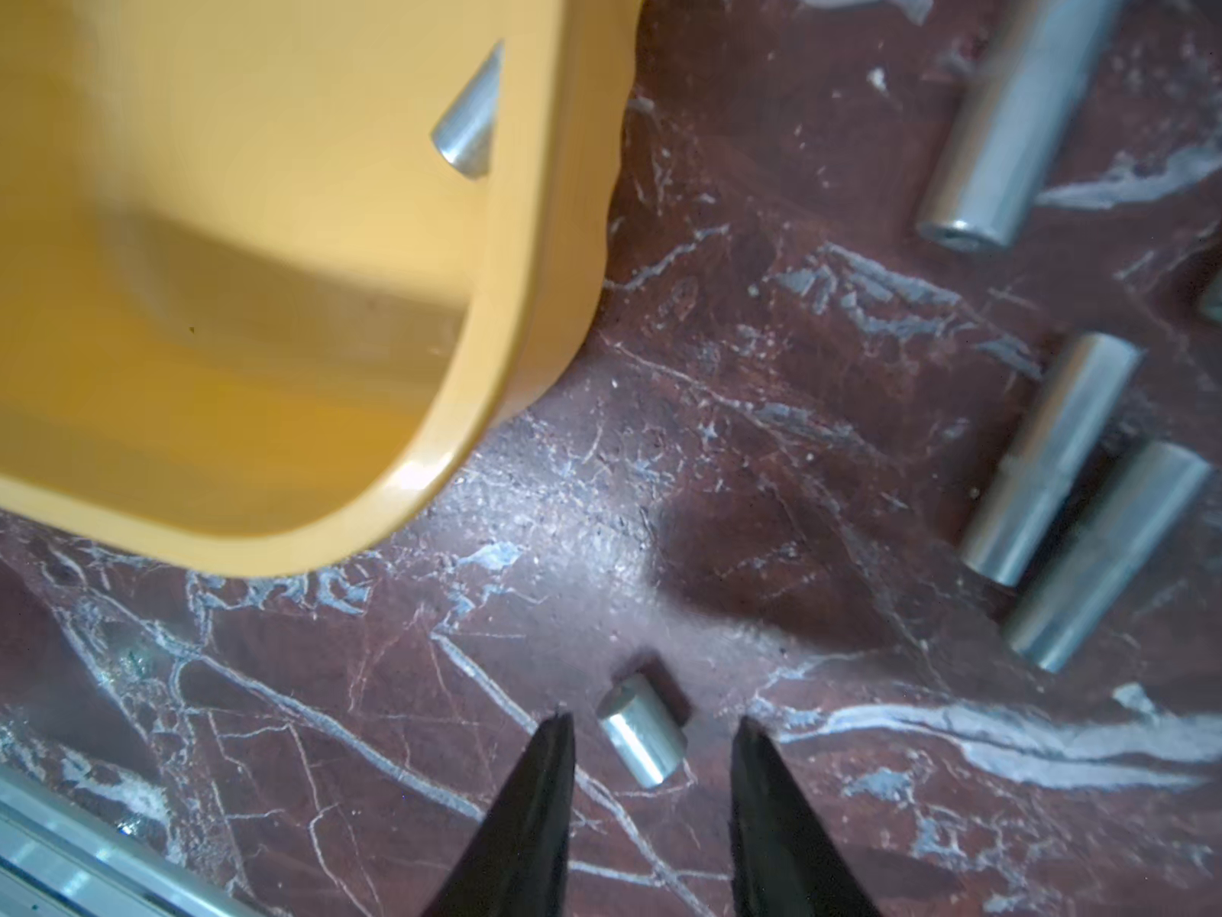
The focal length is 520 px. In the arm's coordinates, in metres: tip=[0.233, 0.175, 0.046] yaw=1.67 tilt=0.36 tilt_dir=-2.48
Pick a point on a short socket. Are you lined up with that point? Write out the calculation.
Short socket: at (641, 739)
Going straight down, the gripper lands at: (679, 635)
Error right in the image ≈ -0.007 m
Error up in the image ≈ -0.023 m
Image right, in the arm's axes = (cos(yaw), sin(yaw)) = (cos(1.67), sin(1.67)) = (-0.099, 0.995)
Image up, in the arm's axes = (-sin(yaw), cos(yaw)) = (-0.995, -0.099)
Move = error right × image right + error up × image up = -0.007 × (-0.099, 0.995) + (-0.023) × (-0.995, -0.099) = (0.024, -0.005) m
Target = tip + move = (0.233, 0.175) + (0.024, -0.005) = (0.257, 0.170) m
Distance to move = √(0.024² + (-0.005)²) = 0.025 m
Lined up (within 0.02 m)? 0.025 ≥ 0.02, so no
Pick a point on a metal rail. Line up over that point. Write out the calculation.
Metal rail: at (44, 841)
Going straight down, the gripper lands at: (679, 635)
Error right in the image ≈ -0.264 m
Error up in the image ≈ -0.120 m
Image right, in the arm's axes = (cos(yaw), sin(yaw)) = (cos(1.67), sin(1.67)) = (-0.099, 0.995)
Image up, in the arm's axes = (-sin(yaw), cos(yaw)) = (-0.995, -0.099)
Move = error right × image right + error up × image up = -0.264 × (-0.099, 0.995) + (-0.120) × (-0.995, -0.099) = (0.146, -0.251) m
Target = tip + move = (0.233, 0.175) + (0.146, -0.251) = (0.379, -0.076) m
Distance to move = √(0.146² + (-0.251)²) = 0.290 m
Lined up before moving (within 0.02 m)? 0.290 ≥ 0.02, so no
